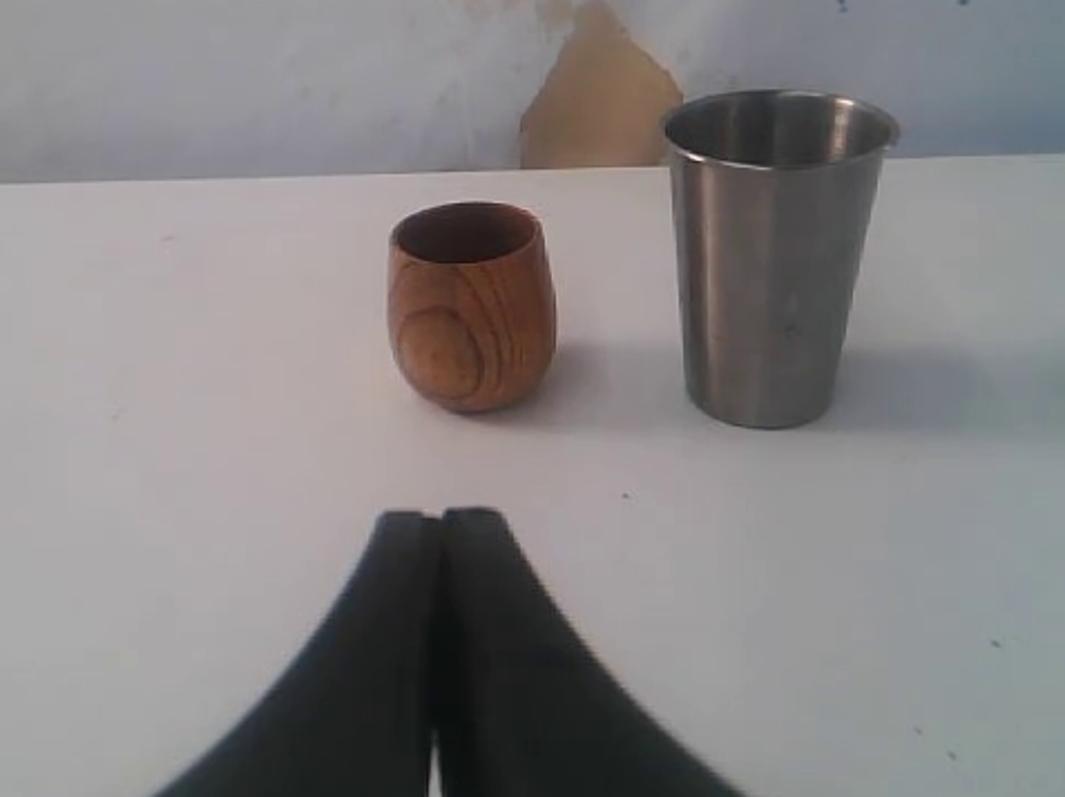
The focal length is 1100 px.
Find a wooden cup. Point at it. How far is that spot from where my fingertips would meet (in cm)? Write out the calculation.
Where the fingertips would meet: pixel (435, 571), depth ≈ 12.0 cm
Wooden cup: pixel (474, 306), depth ≈ 42.9 cm
Forward = object depth - fingertip depth = 42.9 - 12.0 = 30.9 cm
Right of the fingertips ≈ 2.0 cm
Down from the fingertips ≈ -2.1 cm
Total distance = √(forward² + right² + down²) = √(30.9² + 2.0² + (-2.1)²) = 31.0 cm
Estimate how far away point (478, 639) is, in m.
0.091
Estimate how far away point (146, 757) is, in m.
0.320
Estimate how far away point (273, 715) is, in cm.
7.8
